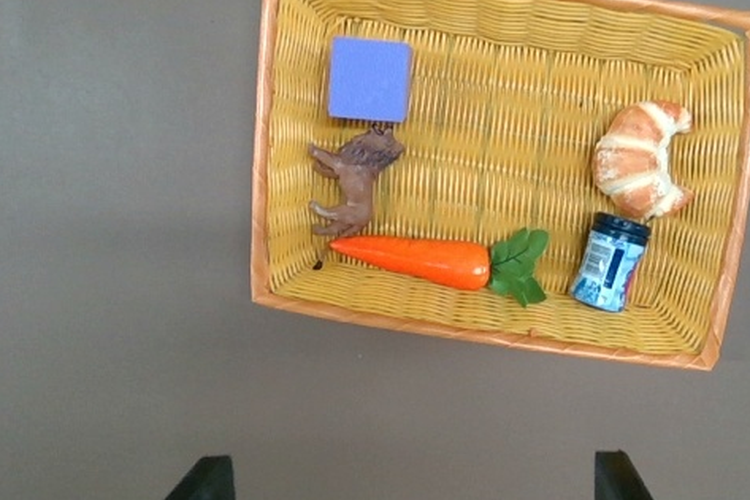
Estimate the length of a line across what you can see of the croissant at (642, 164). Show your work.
Physical size: about 9.6 cm
Edge pixels: (641, 102), (643, 218)
Size in pixels = sqrt((643 - 641)^2 + (218 - 102)^2) = 116 px
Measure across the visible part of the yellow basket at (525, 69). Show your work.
Physical size: about 39.4 cm
Edge pixels: (256, 129), (748, 193)
Size in pixels = sqrt((748 - 256)^2 + (193 - 129)^2) = 496 px
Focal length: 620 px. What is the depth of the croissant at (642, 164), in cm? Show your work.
Distance = focal length * physical size / size in pixels = 620 * 9.6 / 116 = 51.3 cm
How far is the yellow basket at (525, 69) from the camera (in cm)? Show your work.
Distance = focal length * physical size / size in pixels = 620 * 39.4 / 496 = 49.2 cm
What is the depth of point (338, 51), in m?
0.473
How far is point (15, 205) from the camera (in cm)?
57.1
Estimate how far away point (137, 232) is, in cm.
57.1
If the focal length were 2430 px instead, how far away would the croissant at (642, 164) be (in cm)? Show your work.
Distance = focal length * physical size / size in pixels = 2430 * 9.6 / 116 = 201.1 cm
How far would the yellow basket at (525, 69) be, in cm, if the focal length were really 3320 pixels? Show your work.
Distance = focal length * physical size / size in pixels = 3320 * 39.4 / 496 = 263.7 cm
